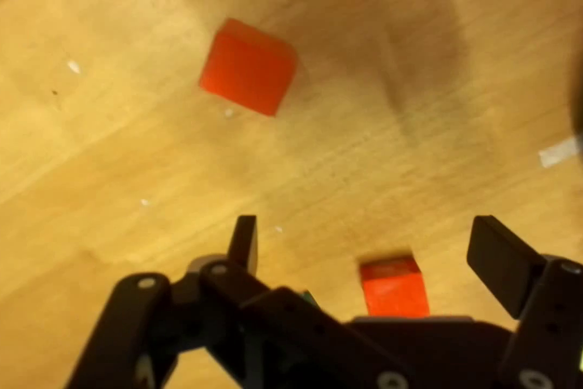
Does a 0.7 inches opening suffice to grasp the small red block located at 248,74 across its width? no
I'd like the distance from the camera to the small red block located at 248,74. Close to 173 millimetres.
